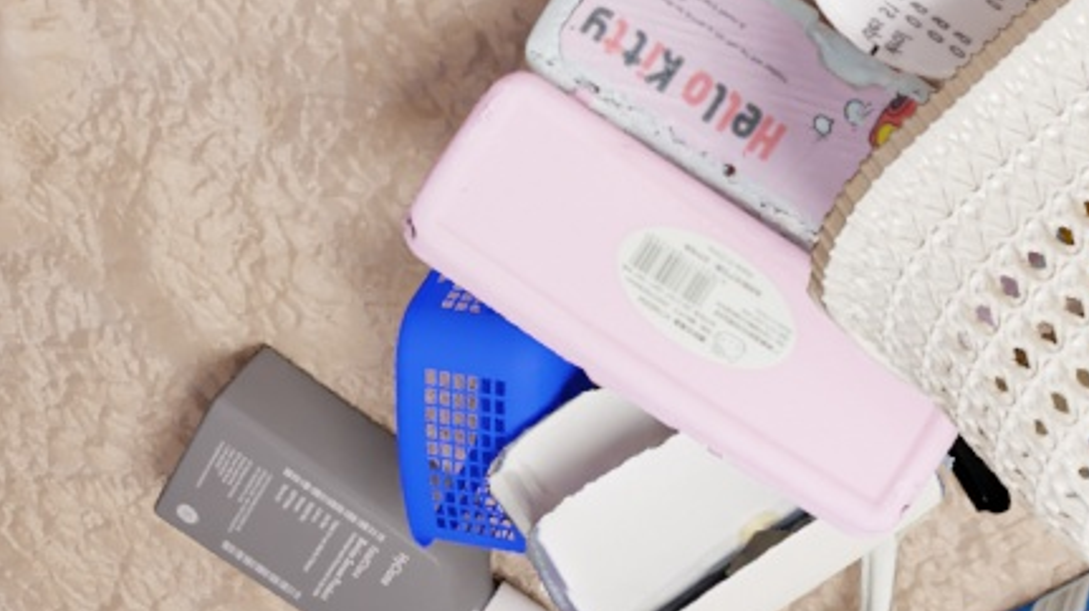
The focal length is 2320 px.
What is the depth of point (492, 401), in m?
0.867
